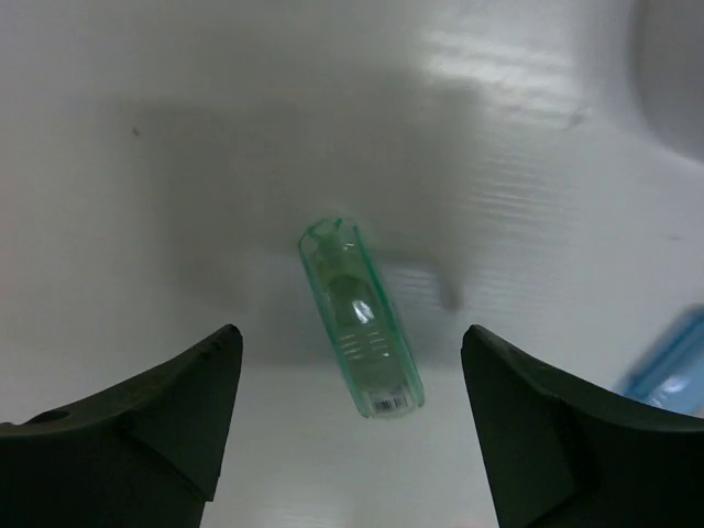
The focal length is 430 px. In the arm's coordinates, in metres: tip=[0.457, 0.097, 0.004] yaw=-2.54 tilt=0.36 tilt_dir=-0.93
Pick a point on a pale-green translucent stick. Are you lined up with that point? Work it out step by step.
Pale-green translucent stick: pixel (360, 319)
Where the gripper would land: (351, 335)
Offset right in the image ~ 0.003 m
Offset up in the image ~ 0.006 m
Image right, in the arm's axes = (cos(yaw), sin(yaw)) = (cos(-2.54), sin(-2.54)) = (-0.824, -0.566)
Image up, in the arm's axes = (-sin(yaw), cos(yaw)) = (0.566, -0.824)
Move = offset right * image right + offset up * image up = 0.003 * (-0.824, -0.566) + 0.006 * (0.566, -0.824) = (0.001, -0.007) m
Target = tip + move = (0.457, 0.097) + (0.001, -0.007) = (0.458, 0.090) m
Distance to move = sqrt(0.001**2 + (-0.007)**2) = 0.007 m
Lined up (within 0.02 m)? 0.007 < 0.02, so yes
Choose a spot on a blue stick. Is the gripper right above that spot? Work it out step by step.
Blue stick: pixel (671, 363)
Where the gripper would land: (351, 335)
Offset right in the image ~ 0.118 m
Offset up in the image ~ -0.015 m
Image right, in the arm's axes = (cos(yaw), sin(yaw)) = (cos(-2.54), sin(-2.54)) = (-0.824, -0.566)
Image up, in the arm's axes = (-sin(yaw), cos(yaw)) = (0.566, -0.824)
Move = offset right * image right + offset up * image up = 0.118 * (-0.824, -0.566) + (-0.015) * (0.566, -0.824) = (-0.106, -0.054) m
Target = tip + move = (0.457, 0.097) + (-0.106, -0.054) = (0.351, 0.043) m
Distance to move = sqrt((-0.106)**2 + (-0.054)**2) = 0.119 m
Lined up (within 0.02 m)? 0.119 >= 0.02, so no
